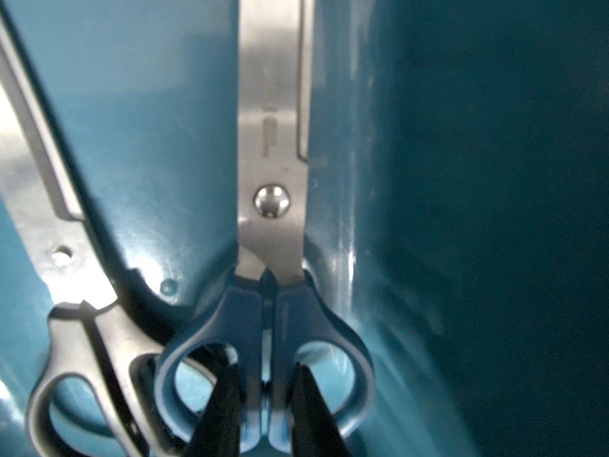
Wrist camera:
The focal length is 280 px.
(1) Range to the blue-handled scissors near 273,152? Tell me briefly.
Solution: Roughly 0.074 meters from the viewpoint.
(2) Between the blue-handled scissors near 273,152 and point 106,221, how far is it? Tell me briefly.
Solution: Roughly 0.054 meters in a straight line.
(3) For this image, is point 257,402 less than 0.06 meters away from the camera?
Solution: no
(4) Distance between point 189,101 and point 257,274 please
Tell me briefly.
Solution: Just about 0.049 meters.
